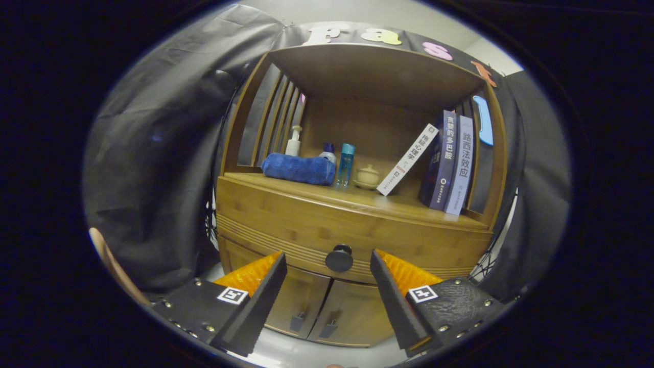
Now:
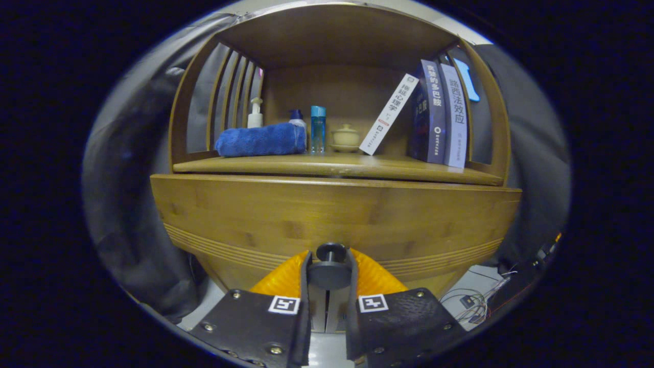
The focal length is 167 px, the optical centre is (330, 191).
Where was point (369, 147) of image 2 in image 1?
[384, 189]
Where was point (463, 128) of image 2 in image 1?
[465, 181]
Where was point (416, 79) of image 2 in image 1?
[436, 130]
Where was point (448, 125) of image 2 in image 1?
[453, 178]
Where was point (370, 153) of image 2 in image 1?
[384, 194]
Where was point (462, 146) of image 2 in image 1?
[461, 197]
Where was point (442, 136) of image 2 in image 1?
[446, 186]
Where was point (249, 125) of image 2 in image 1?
[289, 151]
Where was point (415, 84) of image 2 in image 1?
[435, 134]
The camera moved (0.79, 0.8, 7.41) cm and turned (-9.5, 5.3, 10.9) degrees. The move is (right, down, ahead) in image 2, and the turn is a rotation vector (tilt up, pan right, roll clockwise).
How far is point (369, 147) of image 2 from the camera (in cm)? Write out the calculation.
Match in image 1: (384, 189)
Lens distortion: too large to triangulate
Depth by eye ≈ 33.8 cm
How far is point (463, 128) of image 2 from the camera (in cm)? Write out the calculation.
Match in image 1: (465, 181)
Lens distortion: too large to triangulate
Depth by eye ≈ 20.6 cm
